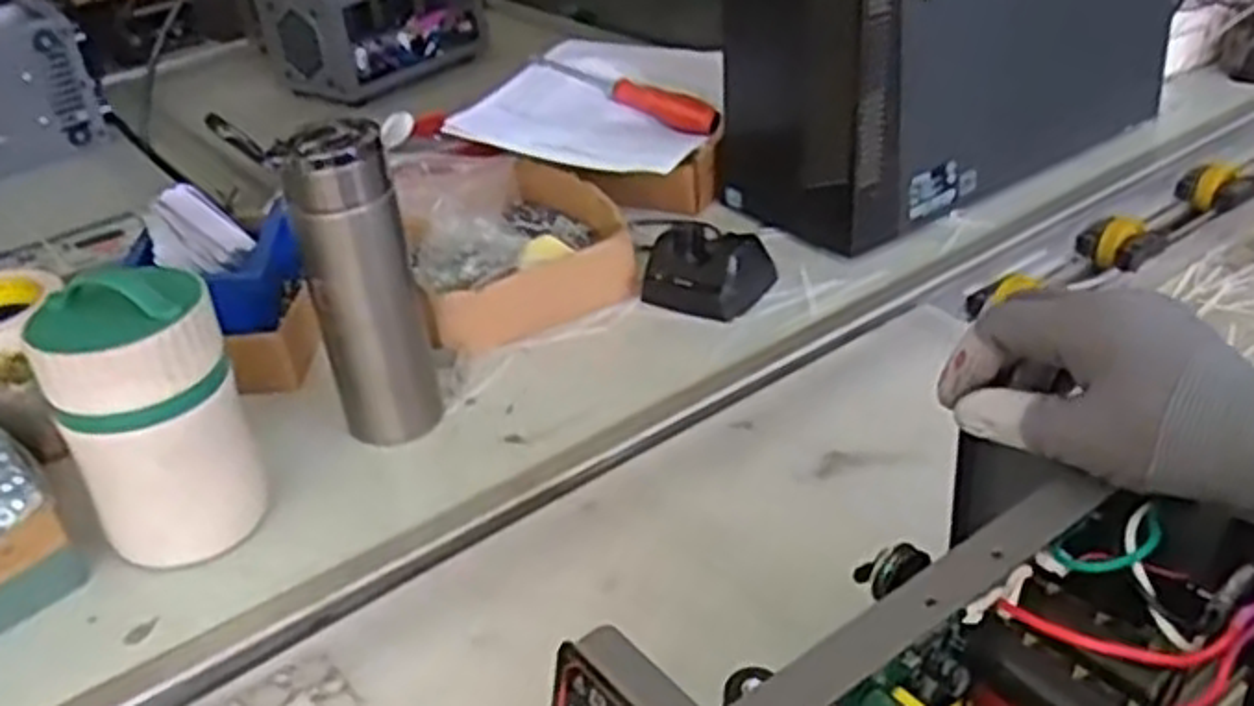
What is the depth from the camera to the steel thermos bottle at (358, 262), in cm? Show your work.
Opposite edges: (323, 122), (406, 441)
Physical span across the line of sight ≈ 21.3 cm
Apparent span = √((406 − 323)² + (441 − 122)²) = 330 px
Focal length ≈ 1090 px
Distance from the camera = focal length × physical span / apparent span = 1090 × 21.3 / 330 = 70.4 cm
